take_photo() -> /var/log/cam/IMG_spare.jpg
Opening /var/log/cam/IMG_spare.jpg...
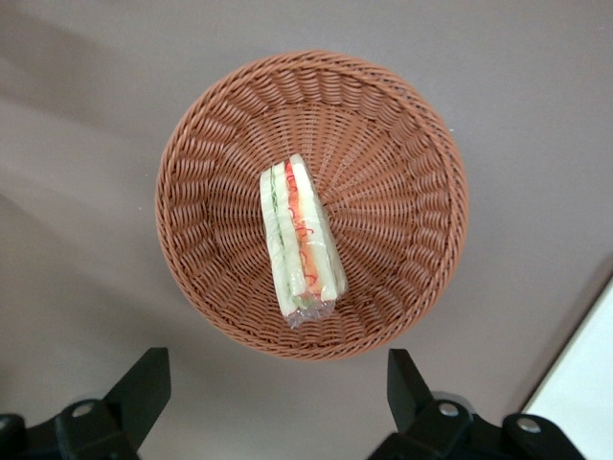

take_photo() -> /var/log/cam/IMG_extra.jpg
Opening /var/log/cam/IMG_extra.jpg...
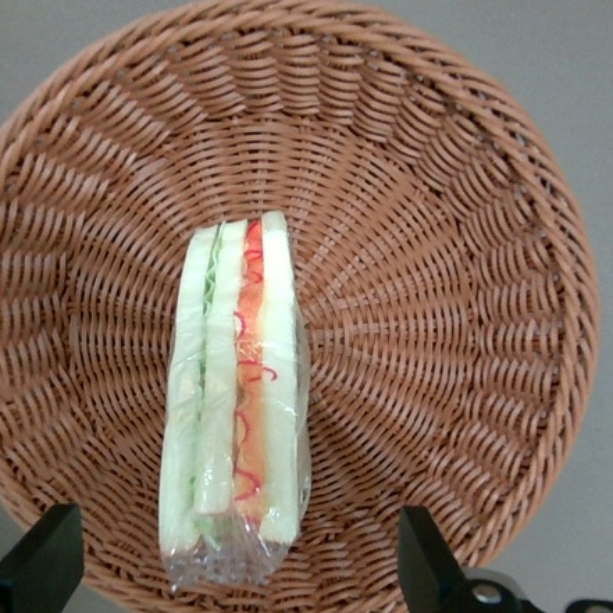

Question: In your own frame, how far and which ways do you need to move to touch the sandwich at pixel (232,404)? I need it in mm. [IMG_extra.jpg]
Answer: 7 mm left, 23 mm up, 38 mm forward

